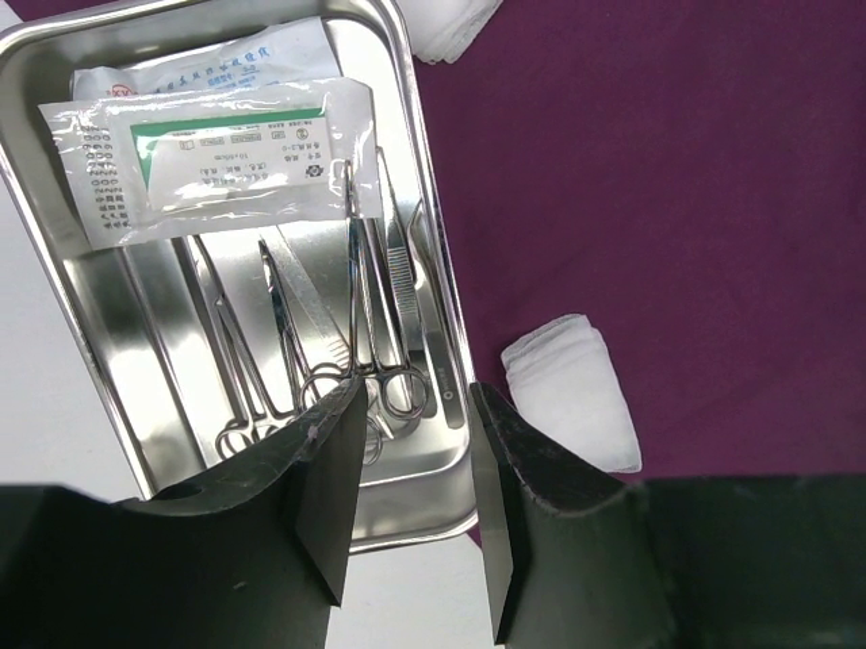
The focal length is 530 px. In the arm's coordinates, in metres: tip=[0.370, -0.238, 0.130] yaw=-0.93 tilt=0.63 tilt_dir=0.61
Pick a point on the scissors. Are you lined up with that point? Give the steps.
Scissors: pixel (401, 381)
Where the gripper would land, going straight down: (420, 308)
Offset right in the picture ~ -0.011 m
Offset up in the picture ~ -0.038 m
Picture right, in the arm's axes = (cos(yaw), sin(yaw)) = (cos(-0.93), sin(-0.93)) = (0.598, -0.802)
Picture up, in the arm's axes = (-sin(yaw), cos(yaw)) = (0.802, 0.598)
Move = offset right * picture right + offset up * picture up = -0.011 * (0.598, -0.802) + (-0.038) * (0.802, 0.598) = (-0.037, -0.014) m
Goal = tip + move = (0.370, -0.238) + (-0.037, -0.014) = (0.333, -0.252) m
Length of the move = sqrt((-0.037)**2 + (-0.014)**2) = 0.040 m
Lined up (within 0.02 m)? 0.040 >= 0.02, so no
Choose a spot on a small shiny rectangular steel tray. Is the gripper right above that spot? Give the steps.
Small shiny rectangular steel tray: pixel (127, 303)
Where the gripper would land, going straight down: (420, 308)
Offset right in the picture ~ -0.139 m
Offset up in the picture ~ 0.005 m
Picture right, in the arm's axes = (cos(yaw), sin(yaw)) = (cos(-0.93), sin(-0.93)) = (0.598, -0.802)
Picture up, in the arm's axes = (-sin(yaw), cos(yaw)) = (0.802, 0.598)
Move = offset right * picture right + offset up * picture up = -0.139 * (0.598, -0.802) + 0.005 * (0.802, 0.598) = (-0.079, 0.114) m
Goal = tip + move = (0.370, -0.238) + (-0.079, 0.114) = (0.291, -0.124) m
Length of the move = sqrt((-0.079)**2 + 0.114**2) = 0.139 m
Lined up (within 0.02 m)? 0.139 >= 0.02, so no
